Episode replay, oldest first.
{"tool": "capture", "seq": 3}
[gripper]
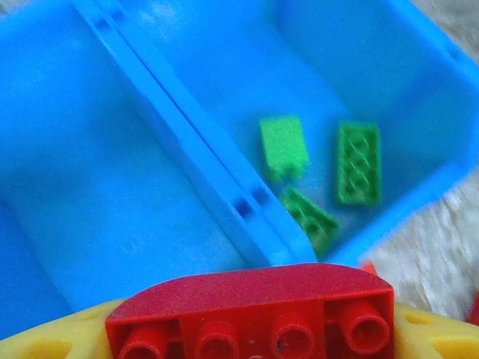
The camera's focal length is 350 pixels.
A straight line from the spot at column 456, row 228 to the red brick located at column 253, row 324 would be 271 mm long.
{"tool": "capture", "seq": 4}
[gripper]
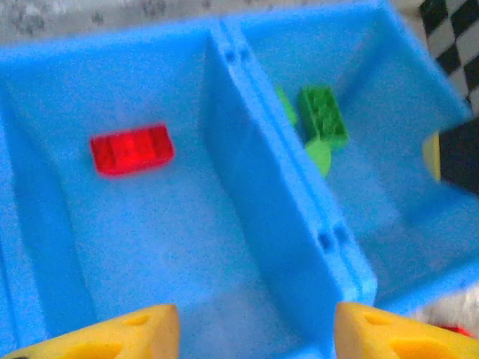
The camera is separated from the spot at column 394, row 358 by 60 mm.
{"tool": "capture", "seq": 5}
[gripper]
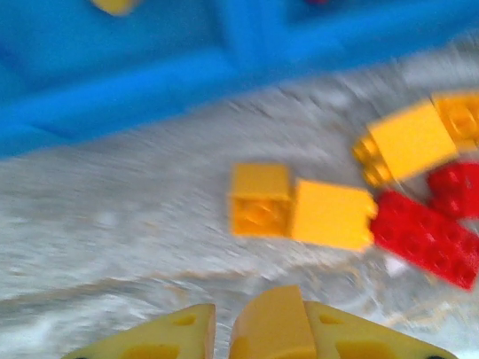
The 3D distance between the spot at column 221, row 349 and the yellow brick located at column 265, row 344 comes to 147 mm.
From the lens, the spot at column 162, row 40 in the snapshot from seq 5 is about 225 mm away.
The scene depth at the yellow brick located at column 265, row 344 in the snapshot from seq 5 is 68 mm.
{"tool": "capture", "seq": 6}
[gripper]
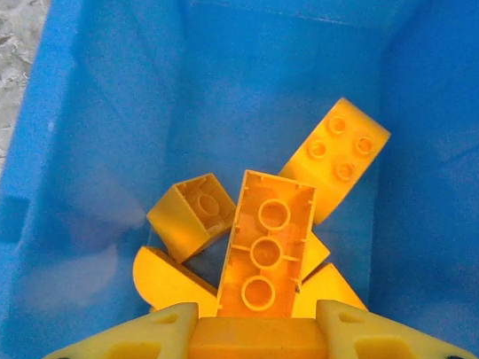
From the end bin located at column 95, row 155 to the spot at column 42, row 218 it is 32 mm.
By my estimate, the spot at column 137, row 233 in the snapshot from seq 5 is 211 mm from the camera.
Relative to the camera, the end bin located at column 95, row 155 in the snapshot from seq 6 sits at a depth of 118 mm.
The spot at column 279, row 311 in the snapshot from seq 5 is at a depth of 79 mm.
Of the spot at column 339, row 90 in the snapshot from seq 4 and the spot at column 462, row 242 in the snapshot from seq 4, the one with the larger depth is the spot at column 339, row 90 in the snapshot from seq 4.
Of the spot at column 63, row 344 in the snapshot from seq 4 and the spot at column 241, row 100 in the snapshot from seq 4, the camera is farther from the spot at column 241, row 100 in the snapshot from seq 4.
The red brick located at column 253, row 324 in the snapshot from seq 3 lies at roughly 74 mm from the camera.
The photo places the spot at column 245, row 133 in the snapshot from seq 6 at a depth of 208 mm.
